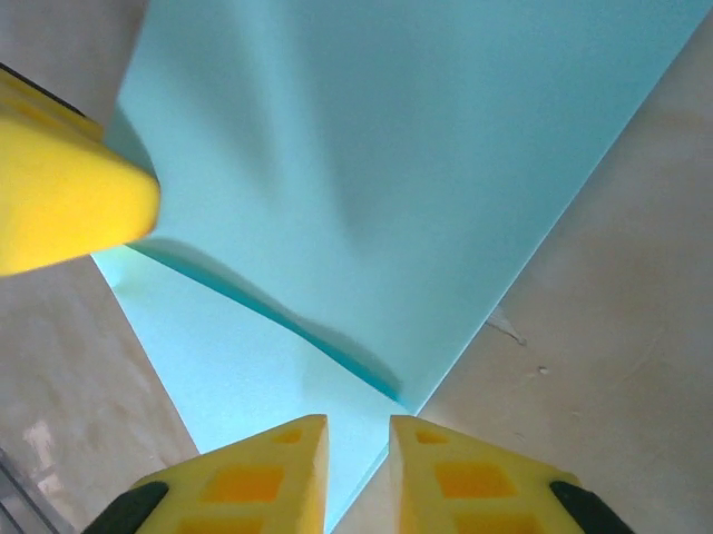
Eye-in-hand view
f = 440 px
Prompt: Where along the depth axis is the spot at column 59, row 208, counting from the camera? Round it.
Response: Roughly 9 centimetres from the viewpoint.

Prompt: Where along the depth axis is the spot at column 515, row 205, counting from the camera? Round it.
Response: Roughly 9 centimetres from the viewpoint.

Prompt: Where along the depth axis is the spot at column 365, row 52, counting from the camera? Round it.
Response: Roughly 10 centimetres from the viewpoint.

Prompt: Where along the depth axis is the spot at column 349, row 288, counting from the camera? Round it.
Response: Roughly 11 centimetres from the viewpoint.

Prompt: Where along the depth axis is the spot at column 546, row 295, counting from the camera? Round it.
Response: Roughly 9 centimetres from the viewpoint.

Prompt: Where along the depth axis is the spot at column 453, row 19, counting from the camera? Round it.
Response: Roughly 9 centimetres from the viewpoint.

